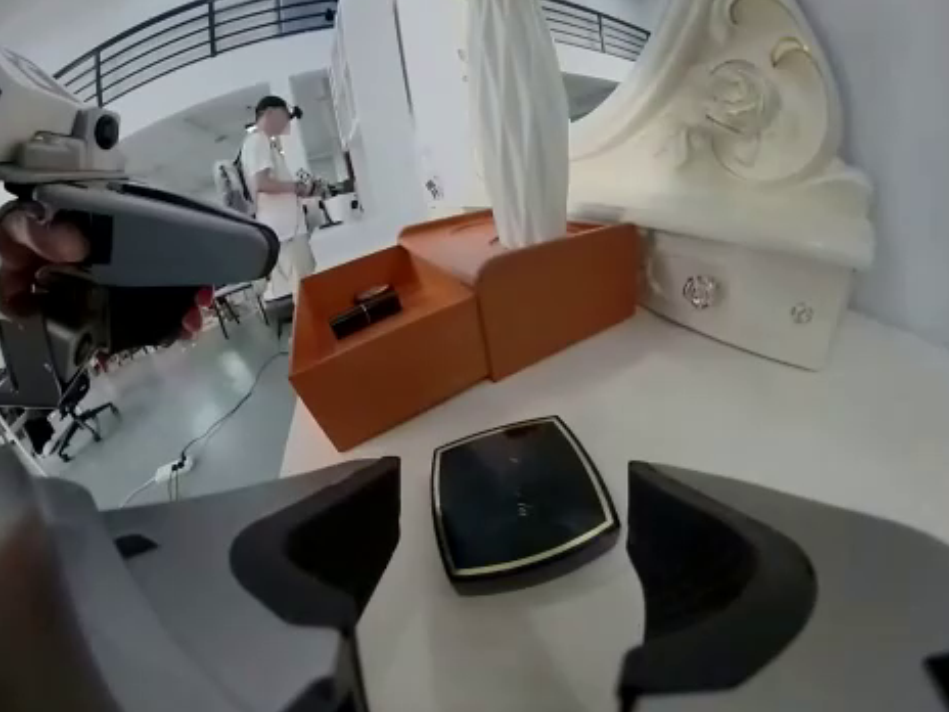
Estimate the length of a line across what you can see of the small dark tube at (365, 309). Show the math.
Real span ≈ 7.2 cm
Edge pixels: (330, 327), (395, 296)
Span in the image = √((395 − 330)² + (327 − 296)²) = 72 px
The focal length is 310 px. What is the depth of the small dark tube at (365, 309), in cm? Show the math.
Depth = focal length × real span / span in the image = 310 × 7.2 / 72 = 31.0 cm
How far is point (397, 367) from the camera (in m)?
0.162
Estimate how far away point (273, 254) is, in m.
0.119
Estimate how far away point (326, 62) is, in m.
2.355
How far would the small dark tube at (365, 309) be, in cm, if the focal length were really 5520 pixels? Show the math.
Depth = focal length × real span / span in the image = 5520 × 7.2 / 72 = 552.0 cm
